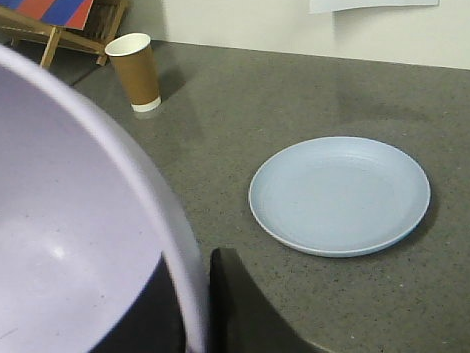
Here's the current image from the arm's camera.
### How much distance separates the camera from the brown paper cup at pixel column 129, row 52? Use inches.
The depth is 38.0 in.

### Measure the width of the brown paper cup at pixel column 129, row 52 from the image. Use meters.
Around 0.072 m, I'd say.

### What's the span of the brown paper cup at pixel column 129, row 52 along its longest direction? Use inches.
About 5.8 in, I think.

